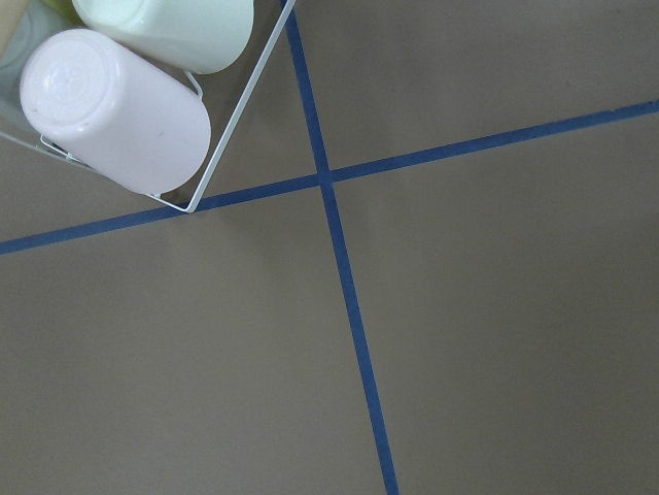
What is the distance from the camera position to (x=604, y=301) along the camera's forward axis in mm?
375

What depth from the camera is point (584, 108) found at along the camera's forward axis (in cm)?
37.9

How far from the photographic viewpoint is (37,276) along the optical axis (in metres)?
0.388

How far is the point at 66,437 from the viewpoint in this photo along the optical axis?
38.4 cm

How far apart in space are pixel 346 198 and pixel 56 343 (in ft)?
0.859

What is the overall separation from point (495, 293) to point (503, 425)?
0.103 meters

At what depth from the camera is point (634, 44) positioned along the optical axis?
1.242ft

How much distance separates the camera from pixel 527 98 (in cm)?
38.0

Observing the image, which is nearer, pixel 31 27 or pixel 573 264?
pixel 31 27

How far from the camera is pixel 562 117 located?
1.243 ft

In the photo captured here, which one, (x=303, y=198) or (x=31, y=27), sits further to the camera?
(x=303, y=198)

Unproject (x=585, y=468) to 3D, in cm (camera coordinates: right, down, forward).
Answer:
(20.0, 17.1, 37.3)

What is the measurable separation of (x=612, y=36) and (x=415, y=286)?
253 mm

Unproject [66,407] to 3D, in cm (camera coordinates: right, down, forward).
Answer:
(-21.2, 12.7, 38.5)

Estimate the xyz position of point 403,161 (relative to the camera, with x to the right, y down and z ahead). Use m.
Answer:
(0.058, -0.071, 0.382)

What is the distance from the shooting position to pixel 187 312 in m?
0.384

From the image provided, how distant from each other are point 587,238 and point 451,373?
5.93 inches

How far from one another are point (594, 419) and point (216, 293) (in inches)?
12.33

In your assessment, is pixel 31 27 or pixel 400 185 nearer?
pixel 31 27

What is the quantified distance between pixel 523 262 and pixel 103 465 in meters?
0.372

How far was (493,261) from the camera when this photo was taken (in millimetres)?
378
